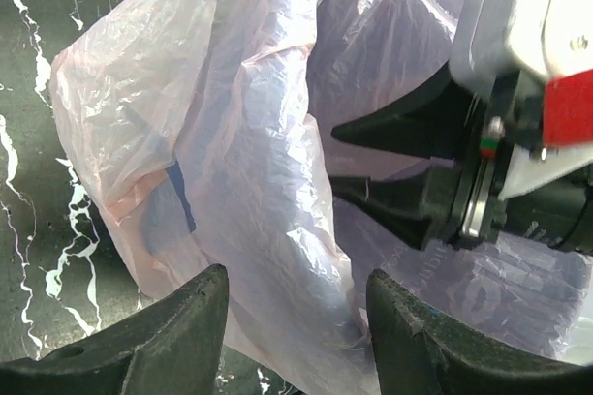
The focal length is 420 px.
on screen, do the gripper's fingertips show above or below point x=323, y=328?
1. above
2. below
1
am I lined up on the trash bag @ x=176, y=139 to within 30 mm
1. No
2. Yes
1
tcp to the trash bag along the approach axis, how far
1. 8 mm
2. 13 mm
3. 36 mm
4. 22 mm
3
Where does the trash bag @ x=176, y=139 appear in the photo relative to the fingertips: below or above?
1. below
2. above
2
